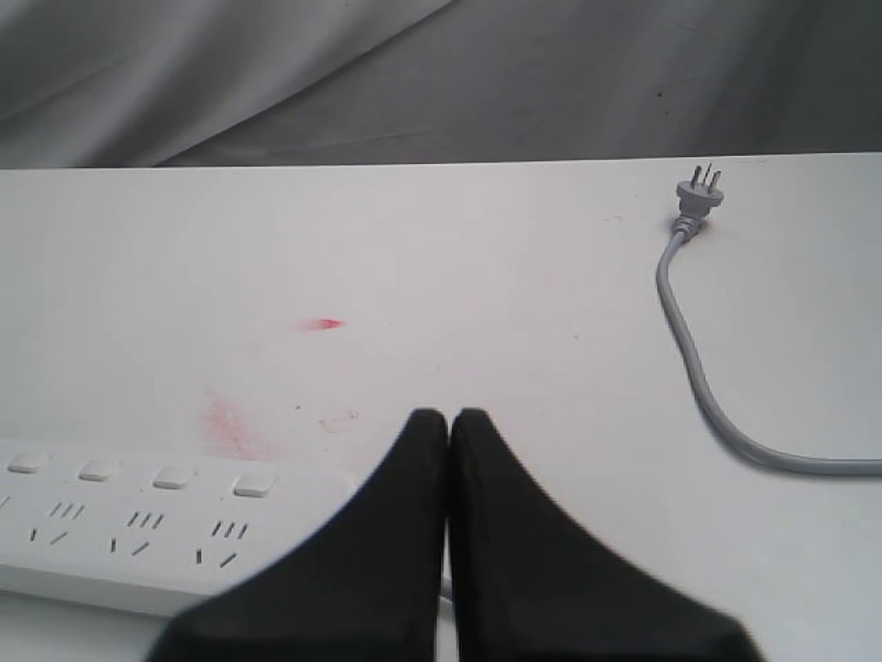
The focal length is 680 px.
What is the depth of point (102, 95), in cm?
130.3
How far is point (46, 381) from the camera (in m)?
0.45
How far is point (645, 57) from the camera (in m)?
1.11
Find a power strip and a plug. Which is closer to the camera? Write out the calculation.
Power strip: pixel (132, 531), depth ~ 30.8 cm
Plug: pixel (699, 196), depth ~ 50.7 cm
Depths: 30.8 < 50.7
Closer to the camera: power strip
